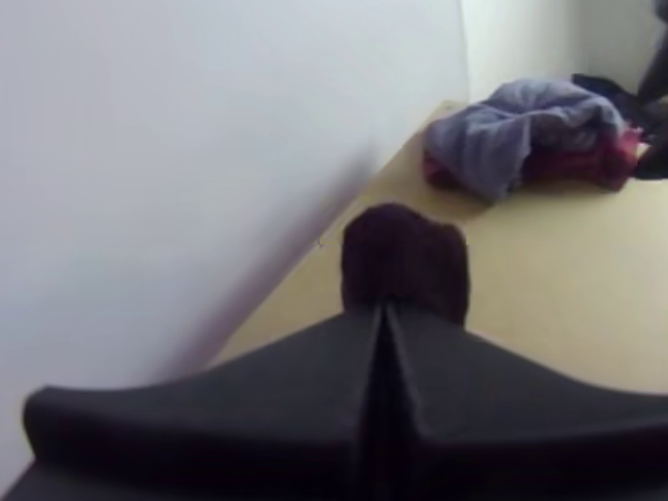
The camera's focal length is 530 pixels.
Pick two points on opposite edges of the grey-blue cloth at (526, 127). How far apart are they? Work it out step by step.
Actual size ≈ 22.2 cm
Edges: (448, 170), (591, 93)
Size in the image = √((591 − 448)² + (170 − 93)²) = 162 px
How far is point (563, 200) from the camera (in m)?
0.666
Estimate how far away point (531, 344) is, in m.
0.523
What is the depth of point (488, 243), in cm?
63.9
